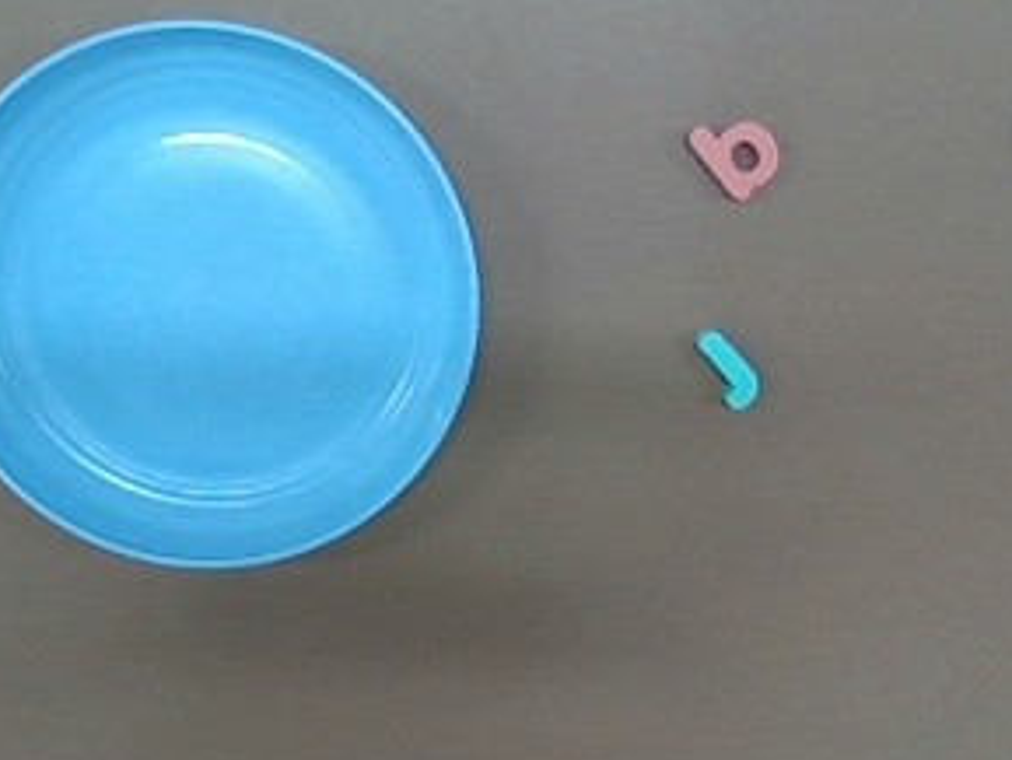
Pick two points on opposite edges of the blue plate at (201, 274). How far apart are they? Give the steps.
Physical size ≈ 19.6 cm
Edges: (199, 22), (199, 565)
Size in the image = 565 − 22 = 543 px
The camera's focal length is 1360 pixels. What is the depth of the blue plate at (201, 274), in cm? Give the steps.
Distance from the camera = focal length × physical size ÷ size in the image = 1360 × 19.6 ÷ 543 = 49.1 cm
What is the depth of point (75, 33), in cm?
48.4
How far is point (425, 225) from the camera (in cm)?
49.6
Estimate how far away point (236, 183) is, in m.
0.496
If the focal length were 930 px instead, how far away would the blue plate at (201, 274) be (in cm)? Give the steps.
Distance from the camera = focal length × physical size ÷ size in the image = 930 × 19.6 ÷ 543 = 33.6 cm
